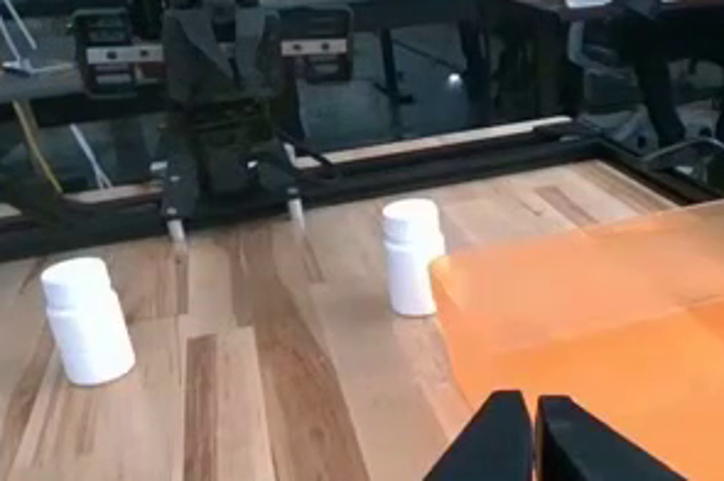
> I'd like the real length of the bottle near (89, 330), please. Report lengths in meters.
0.075 meters
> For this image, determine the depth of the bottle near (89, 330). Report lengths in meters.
0.475 meters
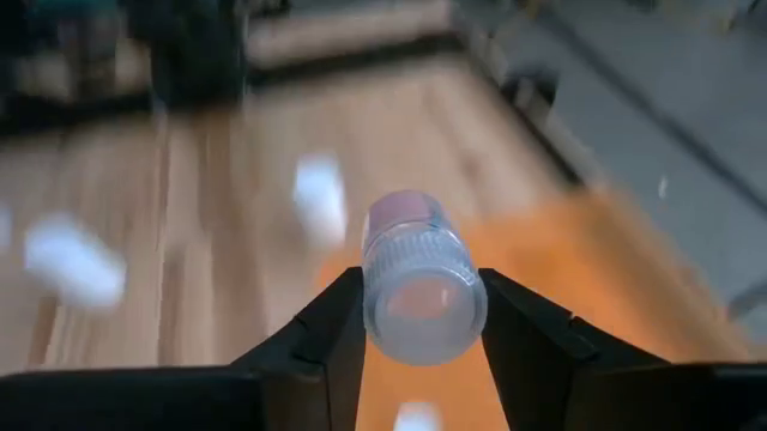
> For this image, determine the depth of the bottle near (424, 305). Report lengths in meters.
0.085 meters
